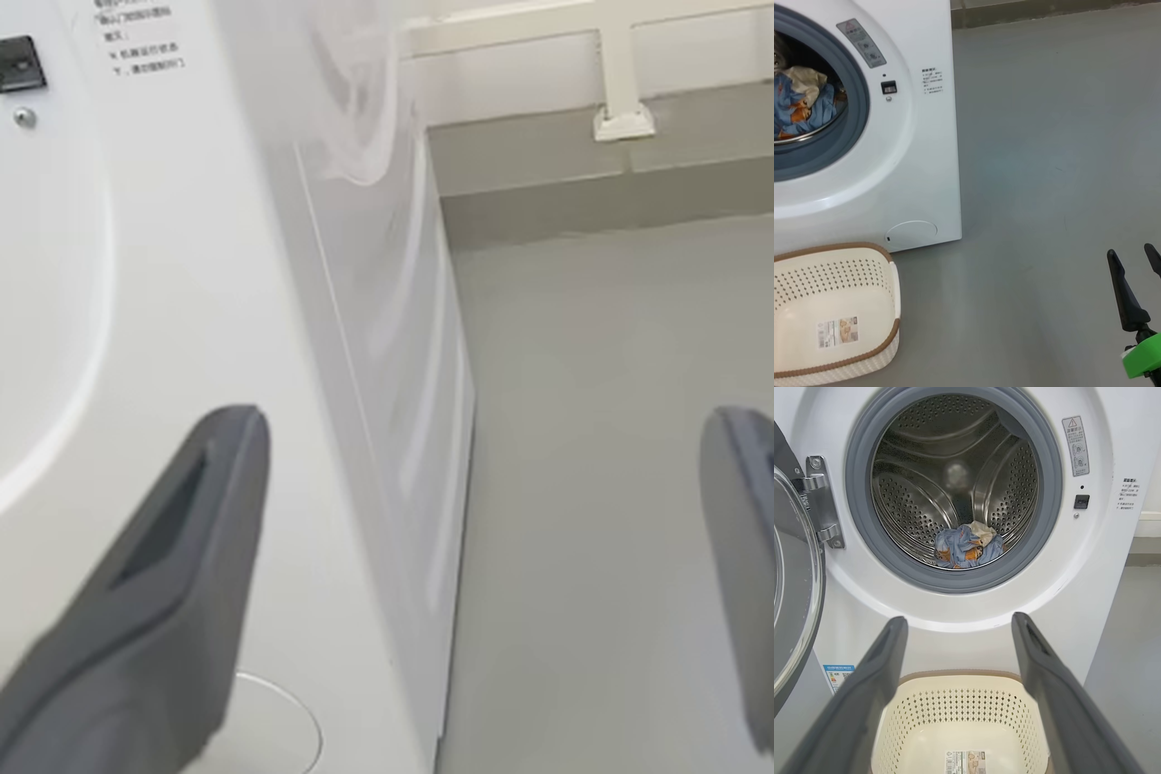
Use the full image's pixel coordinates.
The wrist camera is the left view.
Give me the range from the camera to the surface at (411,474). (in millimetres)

645 millimetres

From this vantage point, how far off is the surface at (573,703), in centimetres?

68.3 centimetres

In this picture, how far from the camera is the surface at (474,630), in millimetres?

749 millimetres

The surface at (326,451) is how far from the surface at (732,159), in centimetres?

79.6 centimetres

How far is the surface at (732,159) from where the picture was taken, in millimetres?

1133 millimetres

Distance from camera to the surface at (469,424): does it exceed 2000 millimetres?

No

